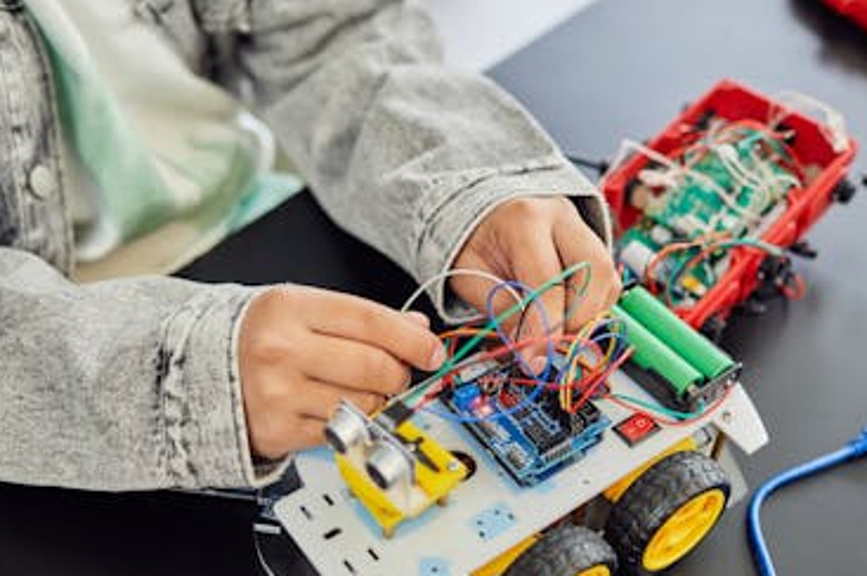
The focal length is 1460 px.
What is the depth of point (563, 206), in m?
0.787
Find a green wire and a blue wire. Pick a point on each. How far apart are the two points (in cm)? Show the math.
Green wire: at (502, 319), depth ~ 75.3 cm
Blue wire: at (509, 343), depth ~ 73.8 cm
Difference in the image plane ~ 1.2 cm
Depth difference = 75.3 - 73.8 = 1.5 cm
Straight-line distance = sqrt(difference in the image plane**2 + depth difference**2) = sqrt(1.2**2 + 1.5**2) = 1.9 cm
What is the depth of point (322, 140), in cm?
87.7
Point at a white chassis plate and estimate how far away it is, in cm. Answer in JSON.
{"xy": [473, 511], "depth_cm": 70.3}
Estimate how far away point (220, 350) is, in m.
0.701
